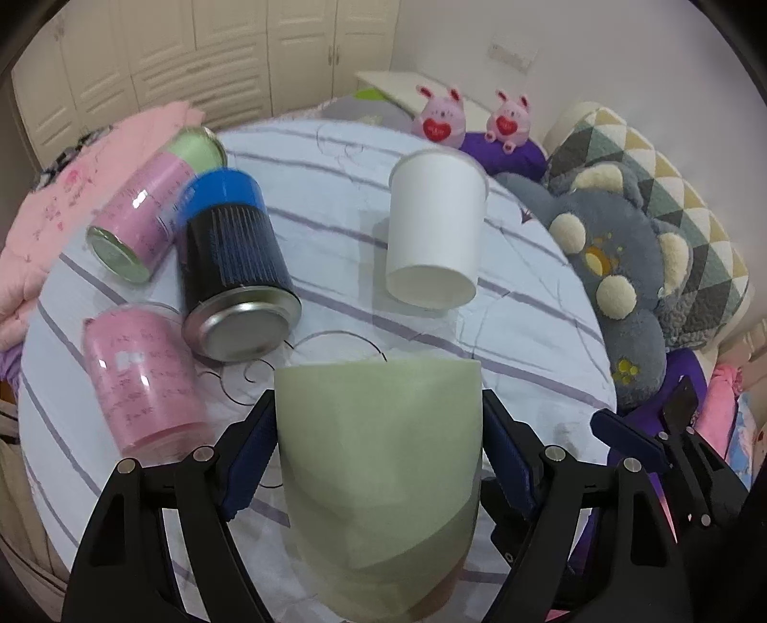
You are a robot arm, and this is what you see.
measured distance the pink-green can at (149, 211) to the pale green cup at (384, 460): 21.0 cm
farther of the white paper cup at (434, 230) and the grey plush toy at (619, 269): the grey plush toy
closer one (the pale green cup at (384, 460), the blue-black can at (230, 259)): the pale green cup
